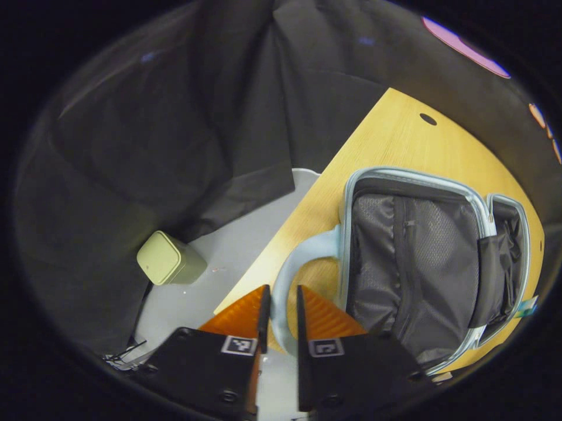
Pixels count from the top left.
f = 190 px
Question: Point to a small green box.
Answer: (170, 258)

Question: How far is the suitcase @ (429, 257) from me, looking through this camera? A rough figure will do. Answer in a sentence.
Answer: The suitcase @ (429, 257) sits about 155 mm away.

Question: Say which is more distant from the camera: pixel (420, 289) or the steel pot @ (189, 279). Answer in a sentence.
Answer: I can't find the steel pot in this picture.

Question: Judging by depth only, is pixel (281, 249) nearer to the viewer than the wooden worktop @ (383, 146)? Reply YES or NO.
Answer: YES

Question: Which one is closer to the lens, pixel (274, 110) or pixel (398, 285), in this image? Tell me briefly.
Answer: Should be pixel (398, 285).

